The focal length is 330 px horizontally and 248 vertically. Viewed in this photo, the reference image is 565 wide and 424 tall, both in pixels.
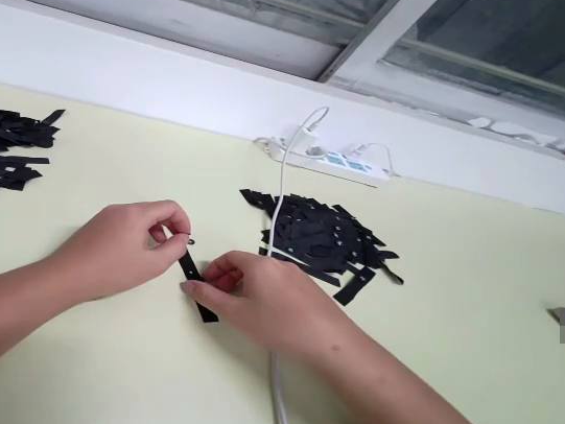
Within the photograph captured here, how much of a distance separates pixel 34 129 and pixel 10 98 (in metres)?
0.103

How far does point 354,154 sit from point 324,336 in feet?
1.771

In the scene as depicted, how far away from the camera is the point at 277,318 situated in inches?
9.91

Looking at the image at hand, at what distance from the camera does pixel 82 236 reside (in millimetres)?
224

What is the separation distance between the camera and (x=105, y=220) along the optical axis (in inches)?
9.12

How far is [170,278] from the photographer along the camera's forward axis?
30.4cm

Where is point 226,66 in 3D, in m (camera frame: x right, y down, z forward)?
(-0.080, -0.310, 0.525)

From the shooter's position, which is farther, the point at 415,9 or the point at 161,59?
the point at 415,9

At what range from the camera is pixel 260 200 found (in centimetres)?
48.1

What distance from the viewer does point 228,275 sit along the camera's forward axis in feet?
1.064

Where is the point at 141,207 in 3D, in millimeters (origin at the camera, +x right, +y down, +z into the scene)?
(-103, -3, 241)

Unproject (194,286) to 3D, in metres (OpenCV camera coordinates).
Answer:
(-0.073, 0.087, 0.292)

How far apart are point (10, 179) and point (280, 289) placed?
291 millimetres

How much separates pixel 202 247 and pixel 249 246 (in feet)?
0.196

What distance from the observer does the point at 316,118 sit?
0.593 m

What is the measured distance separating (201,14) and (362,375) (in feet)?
2.159

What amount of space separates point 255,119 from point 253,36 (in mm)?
194

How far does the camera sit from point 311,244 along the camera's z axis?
1.469 feet

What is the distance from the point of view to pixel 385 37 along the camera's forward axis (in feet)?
2.027
